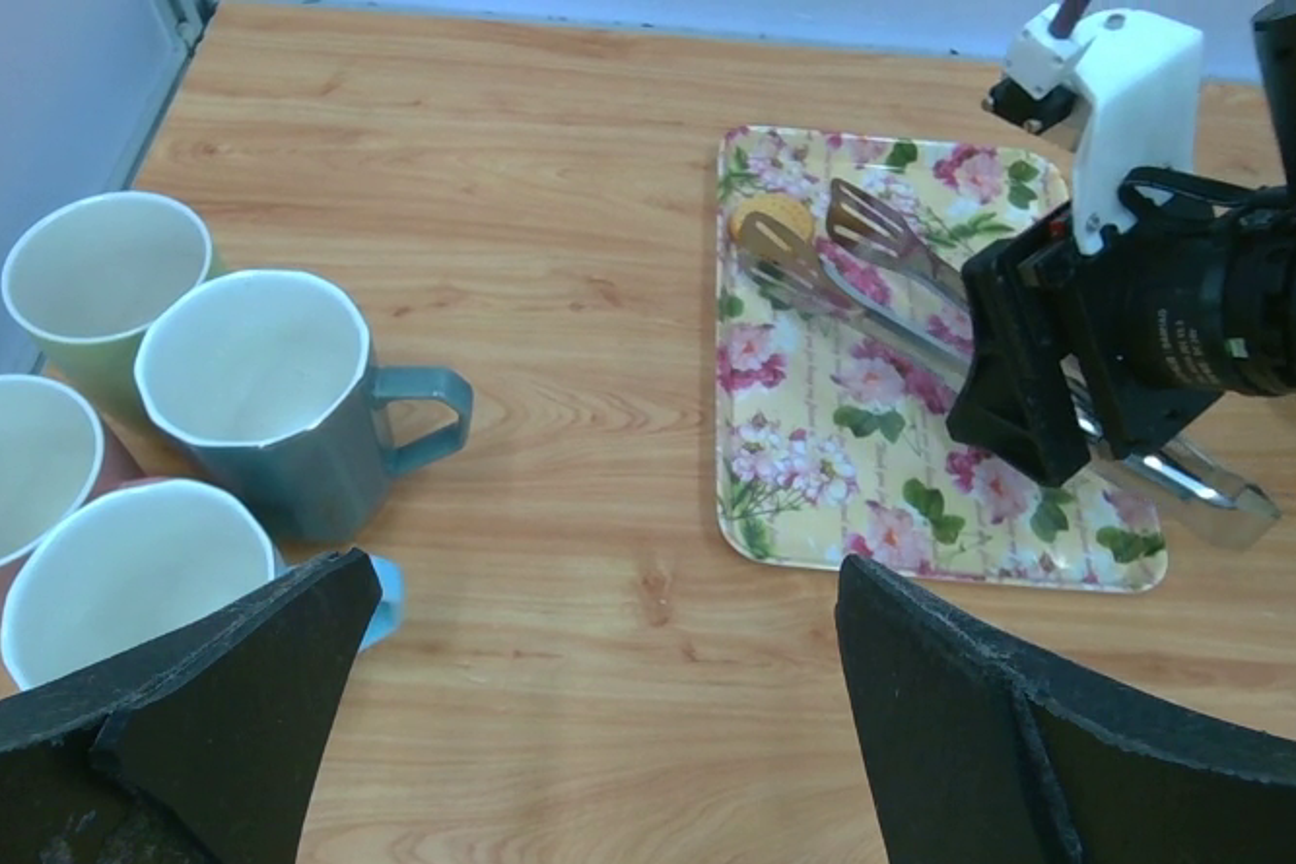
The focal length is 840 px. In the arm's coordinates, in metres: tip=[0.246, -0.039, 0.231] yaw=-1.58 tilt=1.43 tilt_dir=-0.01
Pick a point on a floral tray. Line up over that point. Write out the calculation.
Floral tray: at (846, 474)
Going straight down, the gripper lands at: (581, 798)
Gap right in the image ≈ 0.129 m
Gap up in the image ≈ 0.153 m
Image right, in the arm's axes = (cos(yaw), sin(yaw)) = (cos(-1.58), sin(-1.58)) = (-0.009, -1.000)
Image up, in the arm's axes = (-sin(yaw), cos(yaw)) = (1.000, -0.009)
Move = gap right × image right + gap up × image up = 0.129 × (-0.009, -1.000) + 0.153 × (1.000, -0.009) = (0.152, -0.130) m
Goal = tip + move = (0.246, -0.039) + (0.152, -0.130) = (0.398, -0.169) m
Length of the move = √(0.152² + (-0.130)²) = 0.200 m
Lined up before the move (within 0.02 m)? 0.200 ≥ 0.02, so no
